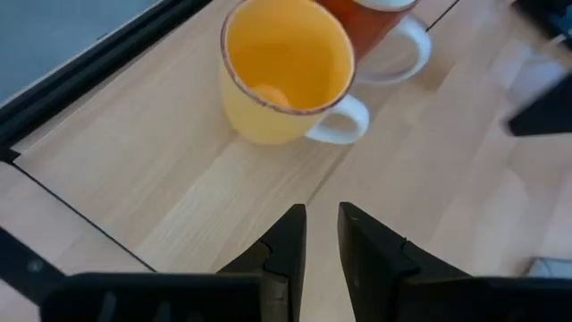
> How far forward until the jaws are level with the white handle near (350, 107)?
0.102 meters
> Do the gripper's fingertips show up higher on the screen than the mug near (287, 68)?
no
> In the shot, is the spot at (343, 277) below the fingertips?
yes
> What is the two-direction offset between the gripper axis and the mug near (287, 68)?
0.012 meters left, 0.048 meters up
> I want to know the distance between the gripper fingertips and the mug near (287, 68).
0.162 meters
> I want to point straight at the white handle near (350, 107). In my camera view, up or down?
up
